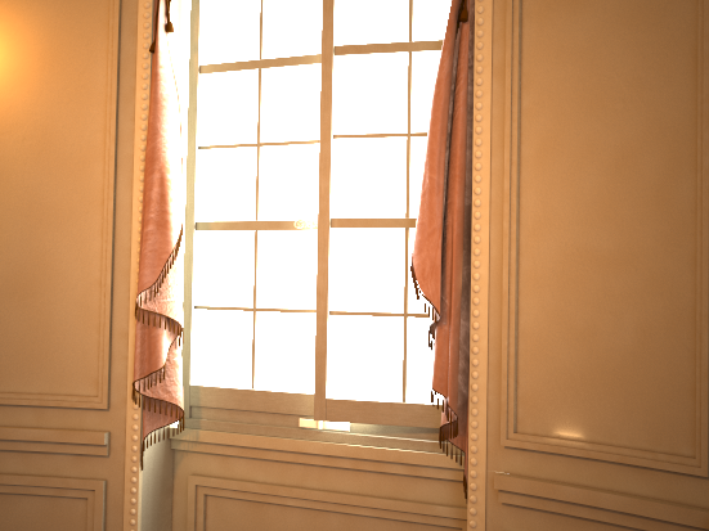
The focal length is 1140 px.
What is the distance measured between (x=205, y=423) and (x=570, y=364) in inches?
63.0

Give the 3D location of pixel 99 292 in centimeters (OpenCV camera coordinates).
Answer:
(-97, 10, 430)

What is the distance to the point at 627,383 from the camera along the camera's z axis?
327cm

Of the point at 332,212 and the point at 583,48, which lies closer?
the point at 583,48

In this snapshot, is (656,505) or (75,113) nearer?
(656,505)

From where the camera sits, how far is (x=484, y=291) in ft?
11.9

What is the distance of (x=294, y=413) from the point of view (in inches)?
166

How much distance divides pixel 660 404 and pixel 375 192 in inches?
51.6

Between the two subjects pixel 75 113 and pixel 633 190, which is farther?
pixel 75 113

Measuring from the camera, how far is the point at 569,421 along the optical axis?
11.2 ft

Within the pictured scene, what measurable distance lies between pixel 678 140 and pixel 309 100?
155 cm

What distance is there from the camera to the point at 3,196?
4374mm

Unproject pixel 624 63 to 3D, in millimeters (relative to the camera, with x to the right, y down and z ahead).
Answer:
(775, -581, 3297)

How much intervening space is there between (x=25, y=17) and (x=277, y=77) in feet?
3.36

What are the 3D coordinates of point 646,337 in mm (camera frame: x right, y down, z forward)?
(812, 200, 3221)

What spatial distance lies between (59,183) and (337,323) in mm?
1227

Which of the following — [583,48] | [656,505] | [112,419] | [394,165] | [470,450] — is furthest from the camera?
[112,419]

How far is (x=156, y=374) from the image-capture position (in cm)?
415

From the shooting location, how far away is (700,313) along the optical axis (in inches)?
121

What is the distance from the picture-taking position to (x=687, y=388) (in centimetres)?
312

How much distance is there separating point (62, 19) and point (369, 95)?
1.28 metres

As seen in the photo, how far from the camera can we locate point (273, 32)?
4336 mm

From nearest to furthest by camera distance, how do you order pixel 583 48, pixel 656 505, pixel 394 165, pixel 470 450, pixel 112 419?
pixel 656 505 < pixel 583 48 < pixel 470 450 < pixel 394 165 < pixel 112 419
